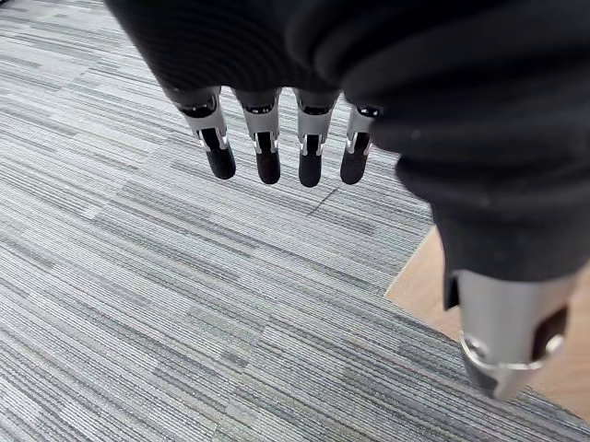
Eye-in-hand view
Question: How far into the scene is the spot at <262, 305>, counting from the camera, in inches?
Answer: Around 20.6 inches.

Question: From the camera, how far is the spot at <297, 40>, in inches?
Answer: Roughly 1.9 inches from the viewpoint.

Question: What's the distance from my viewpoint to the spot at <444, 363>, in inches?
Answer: 18.3 inches or so.

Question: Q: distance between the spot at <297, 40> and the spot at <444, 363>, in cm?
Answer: Somewhere around 54.1 centimeters.

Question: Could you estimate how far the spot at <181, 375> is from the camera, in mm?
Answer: It's roughly 467 millimeters from the lens.

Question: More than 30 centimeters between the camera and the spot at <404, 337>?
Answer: yes

